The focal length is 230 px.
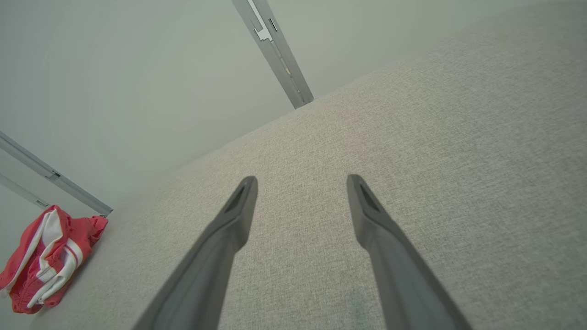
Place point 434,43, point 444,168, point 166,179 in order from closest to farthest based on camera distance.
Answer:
point 444,168 → point 434,43 → point 166,179

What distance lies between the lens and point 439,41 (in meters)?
0.36

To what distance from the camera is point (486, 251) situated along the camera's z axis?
0.14 metres

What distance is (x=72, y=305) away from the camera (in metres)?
0.34

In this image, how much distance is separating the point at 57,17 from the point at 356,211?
0.92 m

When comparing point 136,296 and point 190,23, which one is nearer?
point 136,296

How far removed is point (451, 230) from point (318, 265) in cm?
10.2

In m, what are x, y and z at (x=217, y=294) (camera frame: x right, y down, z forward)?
(-0.022, 0.037, 0.065)

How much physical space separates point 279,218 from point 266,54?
0.57 meters

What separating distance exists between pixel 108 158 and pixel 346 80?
0.91m

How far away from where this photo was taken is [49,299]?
360 mm

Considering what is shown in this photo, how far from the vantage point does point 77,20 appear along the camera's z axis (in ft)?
1.89

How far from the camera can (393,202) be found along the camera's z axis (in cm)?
19.2

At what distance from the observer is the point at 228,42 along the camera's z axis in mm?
635

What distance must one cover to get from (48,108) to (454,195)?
1103 millimetres

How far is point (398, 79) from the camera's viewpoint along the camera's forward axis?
32.7cm

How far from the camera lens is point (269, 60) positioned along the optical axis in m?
0.67

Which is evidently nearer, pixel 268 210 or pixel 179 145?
pixel 268 210

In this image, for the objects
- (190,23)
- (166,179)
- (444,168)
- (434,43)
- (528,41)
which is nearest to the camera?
(444,168)

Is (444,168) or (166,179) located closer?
(444,168)

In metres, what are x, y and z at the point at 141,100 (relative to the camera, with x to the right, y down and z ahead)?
(-0.489, -0.210, 0.720)

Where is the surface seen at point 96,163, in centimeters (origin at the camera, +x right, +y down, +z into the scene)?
(-76.0, -0.5, 85.7)

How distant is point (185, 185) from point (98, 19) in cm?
56.2
